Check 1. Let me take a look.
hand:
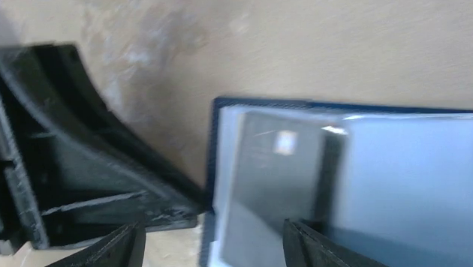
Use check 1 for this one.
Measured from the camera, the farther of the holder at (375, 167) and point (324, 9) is point (324, 9).
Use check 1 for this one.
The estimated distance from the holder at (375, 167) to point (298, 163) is four centimetres.
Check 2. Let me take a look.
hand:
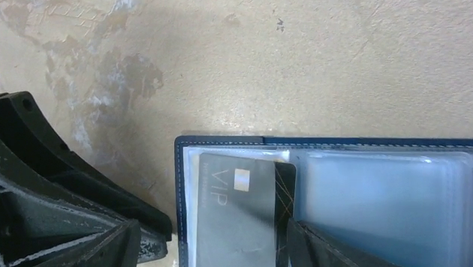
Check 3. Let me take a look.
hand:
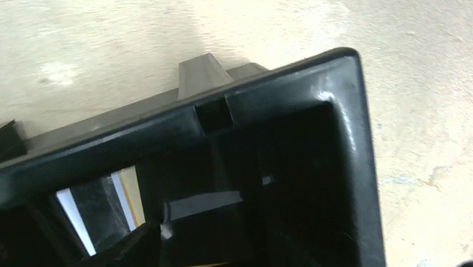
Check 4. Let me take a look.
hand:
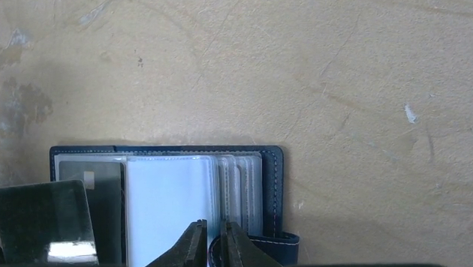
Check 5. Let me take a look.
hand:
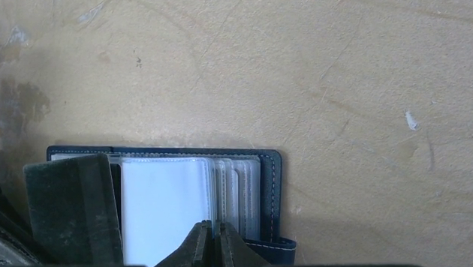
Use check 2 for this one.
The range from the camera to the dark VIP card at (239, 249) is seventeen centimetres.
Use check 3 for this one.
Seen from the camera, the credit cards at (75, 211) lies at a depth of fifteen centimetres.
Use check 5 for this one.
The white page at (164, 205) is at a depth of seventeen centimetres.
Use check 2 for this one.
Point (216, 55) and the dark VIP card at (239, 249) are eleven centimetres apart.
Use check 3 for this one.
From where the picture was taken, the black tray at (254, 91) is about seven centimetres away.
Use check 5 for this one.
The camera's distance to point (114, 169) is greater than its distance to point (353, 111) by three centimetres.
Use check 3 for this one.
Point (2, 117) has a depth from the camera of fourteen centimetres.
